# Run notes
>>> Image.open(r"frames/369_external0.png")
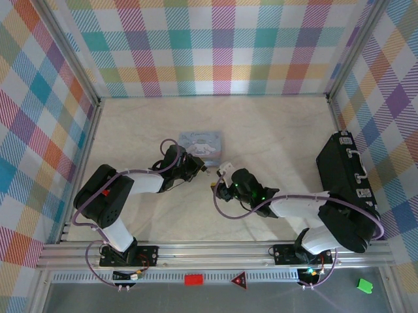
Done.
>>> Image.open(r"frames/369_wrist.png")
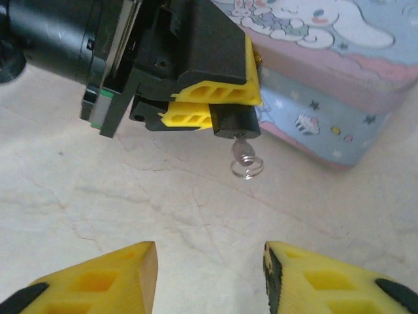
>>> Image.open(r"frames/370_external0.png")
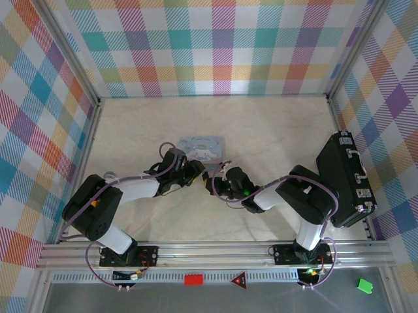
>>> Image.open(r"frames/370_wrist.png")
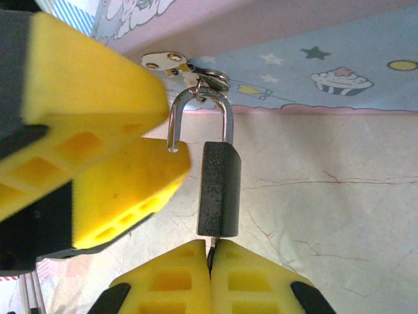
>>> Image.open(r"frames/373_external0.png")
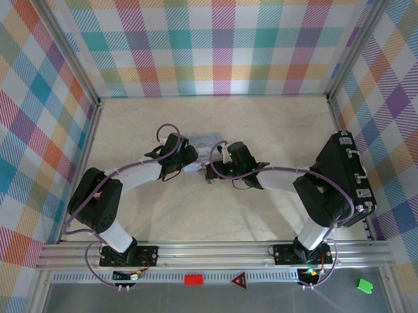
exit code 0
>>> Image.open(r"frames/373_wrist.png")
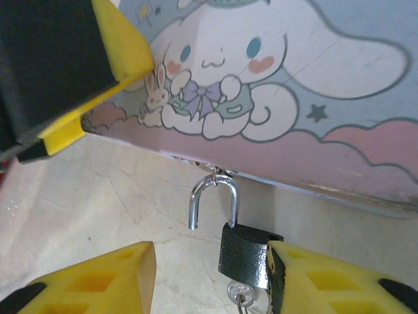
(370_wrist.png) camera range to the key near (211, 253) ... 7.9 centimeters.
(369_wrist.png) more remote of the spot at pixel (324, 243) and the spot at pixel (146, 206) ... The spot at pixel (146, 206).
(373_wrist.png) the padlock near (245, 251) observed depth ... 13.0 centimeters.
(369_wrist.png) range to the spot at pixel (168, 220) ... 18.5 centimeters.
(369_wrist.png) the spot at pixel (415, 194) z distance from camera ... 17.2 centimeters.
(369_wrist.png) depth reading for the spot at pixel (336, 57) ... 13.5 centimeters.
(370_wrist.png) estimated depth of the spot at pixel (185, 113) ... 19.4 centimeters.
